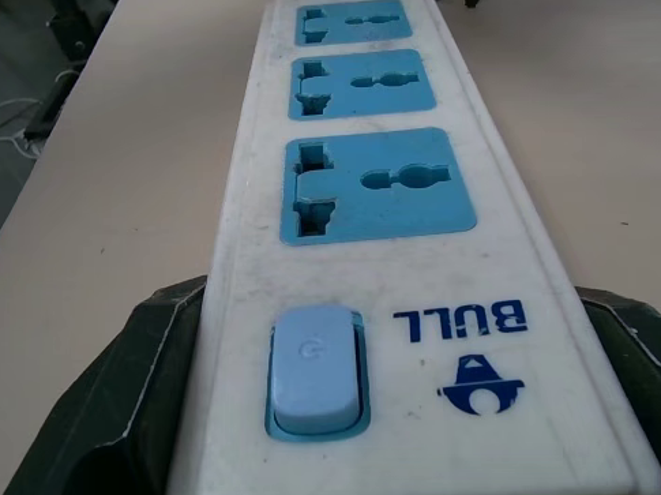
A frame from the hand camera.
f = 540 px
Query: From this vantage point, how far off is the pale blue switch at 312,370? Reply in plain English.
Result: 2.5 inches.
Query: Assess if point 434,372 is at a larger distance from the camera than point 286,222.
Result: Nope.
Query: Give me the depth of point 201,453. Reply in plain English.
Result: 2.4 inches.
